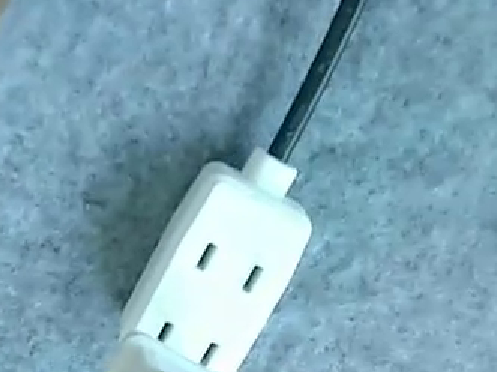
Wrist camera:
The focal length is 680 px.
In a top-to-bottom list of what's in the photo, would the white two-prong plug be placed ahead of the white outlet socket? no
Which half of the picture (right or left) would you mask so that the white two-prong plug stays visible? right
